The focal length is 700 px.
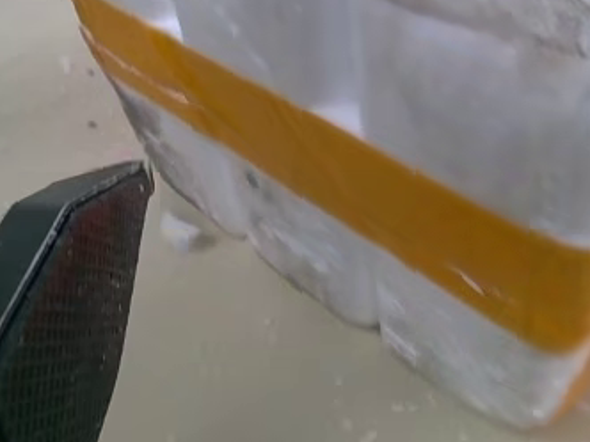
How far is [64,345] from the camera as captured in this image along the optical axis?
0.074 meters

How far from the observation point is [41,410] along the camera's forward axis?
2.71 inches

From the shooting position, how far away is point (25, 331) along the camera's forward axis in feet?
0.214

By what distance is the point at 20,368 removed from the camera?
65 millimetres

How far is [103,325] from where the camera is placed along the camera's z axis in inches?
3.34

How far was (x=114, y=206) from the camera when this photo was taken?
0.089 m
